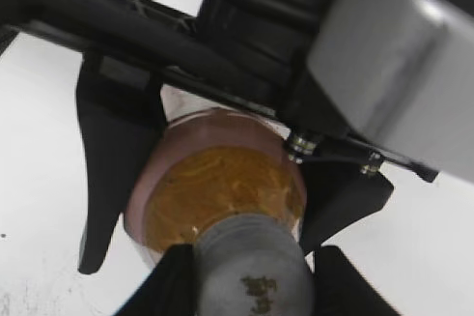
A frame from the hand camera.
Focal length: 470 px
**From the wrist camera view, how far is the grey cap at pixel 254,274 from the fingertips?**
1.9 cm

